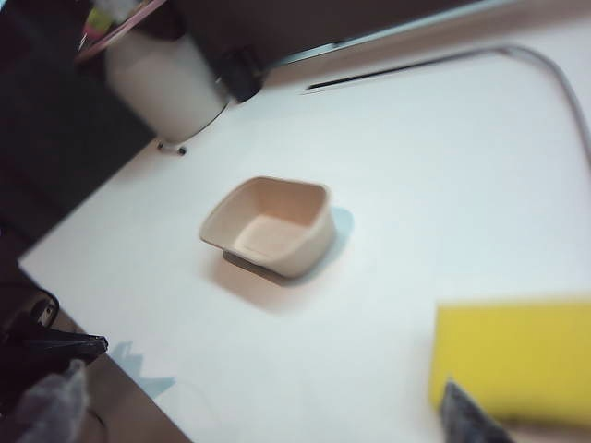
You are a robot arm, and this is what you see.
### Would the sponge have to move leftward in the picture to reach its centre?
yes

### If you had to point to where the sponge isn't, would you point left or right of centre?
left

